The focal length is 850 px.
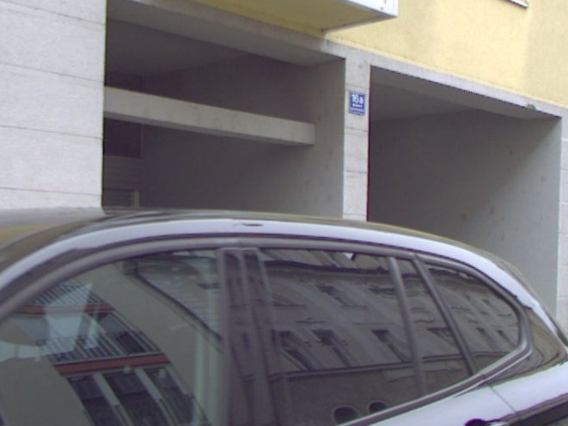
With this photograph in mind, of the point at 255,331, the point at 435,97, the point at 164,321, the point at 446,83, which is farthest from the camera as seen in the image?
the point at 435,97

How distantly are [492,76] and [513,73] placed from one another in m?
0.49

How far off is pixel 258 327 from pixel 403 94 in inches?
332

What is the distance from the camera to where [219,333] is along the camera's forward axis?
3.23 metres

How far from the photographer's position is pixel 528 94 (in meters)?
10.9

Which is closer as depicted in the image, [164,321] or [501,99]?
[164,321]

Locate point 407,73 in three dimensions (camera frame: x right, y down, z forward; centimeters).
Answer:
(126, -140, 934)

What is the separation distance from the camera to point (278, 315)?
9.42 ft

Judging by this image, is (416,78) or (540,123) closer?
(416,78)

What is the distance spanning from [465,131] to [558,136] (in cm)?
128

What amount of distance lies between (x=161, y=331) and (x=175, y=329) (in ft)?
0.31

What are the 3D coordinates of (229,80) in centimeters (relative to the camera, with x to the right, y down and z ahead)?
(-60, -138, 937)

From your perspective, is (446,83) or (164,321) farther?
(446,83)

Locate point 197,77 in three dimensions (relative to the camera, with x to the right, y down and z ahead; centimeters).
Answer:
(-100, -148, 976)

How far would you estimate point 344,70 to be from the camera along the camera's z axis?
8.33 meters

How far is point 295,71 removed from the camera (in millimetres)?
8749

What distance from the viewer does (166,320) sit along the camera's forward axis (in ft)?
11.0

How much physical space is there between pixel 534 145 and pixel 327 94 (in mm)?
4517

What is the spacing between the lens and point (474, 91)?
10.3 metres

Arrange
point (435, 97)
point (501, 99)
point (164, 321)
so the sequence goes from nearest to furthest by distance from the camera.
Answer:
point (164, 321) → point (501, 99) → point (435, 97)

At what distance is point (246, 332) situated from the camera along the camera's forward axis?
3.65m

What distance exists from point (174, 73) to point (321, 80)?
7.35 ft

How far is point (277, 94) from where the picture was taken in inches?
351
